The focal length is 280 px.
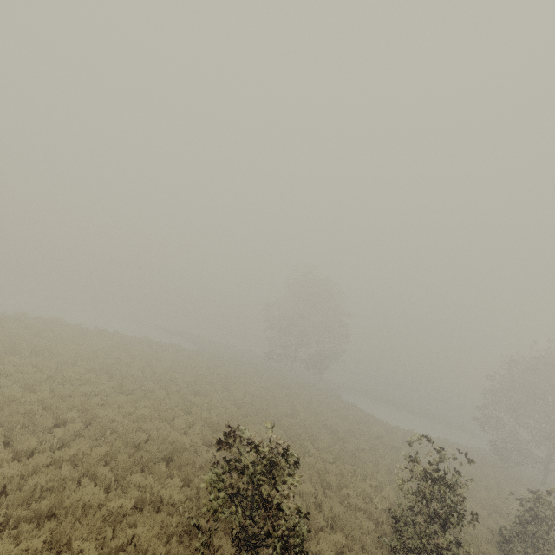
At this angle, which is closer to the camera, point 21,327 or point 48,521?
point 48,521

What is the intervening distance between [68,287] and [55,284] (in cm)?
653

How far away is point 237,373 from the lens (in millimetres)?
31656

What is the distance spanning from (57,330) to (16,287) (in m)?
27.8

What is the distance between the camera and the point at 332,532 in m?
9.66

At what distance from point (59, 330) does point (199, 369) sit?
11348 millimetres

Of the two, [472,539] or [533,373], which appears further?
[533,373]

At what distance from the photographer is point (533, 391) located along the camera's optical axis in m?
28.0

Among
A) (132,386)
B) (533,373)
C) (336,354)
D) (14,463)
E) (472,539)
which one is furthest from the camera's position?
(336,354)

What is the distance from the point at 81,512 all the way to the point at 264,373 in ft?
103

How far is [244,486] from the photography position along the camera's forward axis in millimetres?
6914

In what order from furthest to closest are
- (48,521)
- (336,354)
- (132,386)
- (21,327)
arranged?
(336,354), (21,327), (132,386), (48,521)

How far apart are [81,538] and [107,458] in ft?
9.37

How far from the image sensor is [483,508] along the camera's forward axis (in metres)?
16.2

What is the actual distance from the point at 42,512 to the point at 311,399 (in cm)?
2742

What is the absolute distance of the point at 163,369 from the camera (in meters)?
21.1

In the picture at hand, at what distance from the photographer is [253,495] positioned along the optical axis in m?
6.91
